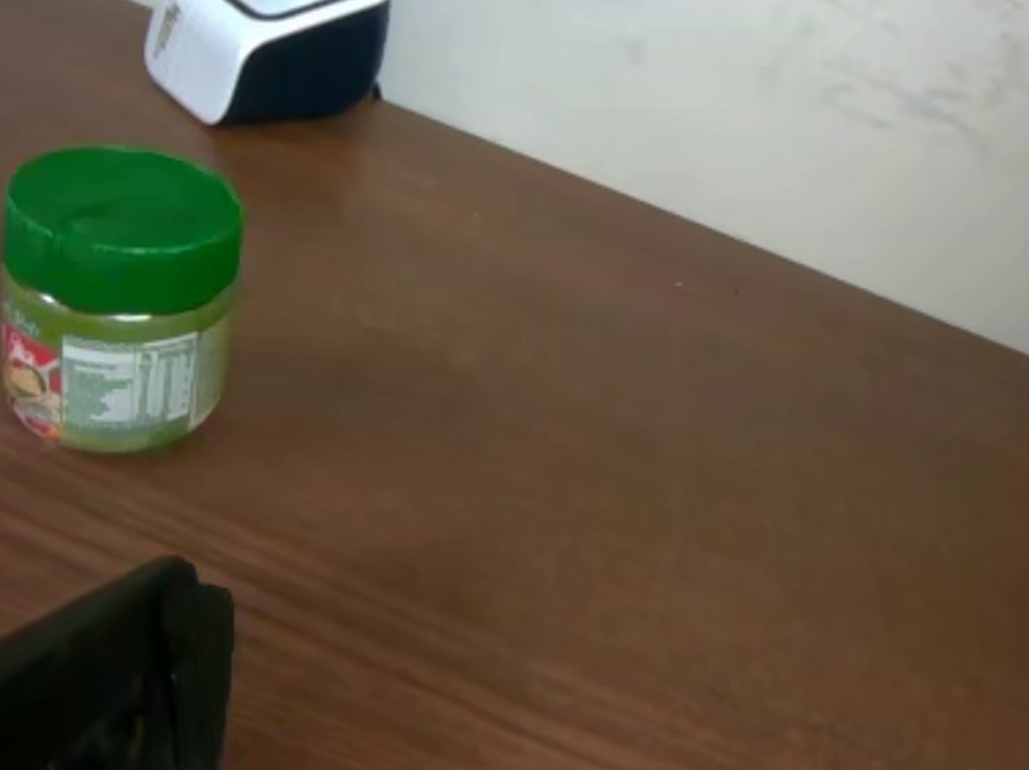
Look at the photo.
To set a sponge in the opposite half of the image from the jar, should the robot put it in the right or left half? -> Right
Once the photo is flipped top to bottom, which side of the frame holds the jar, right or left? -> Left
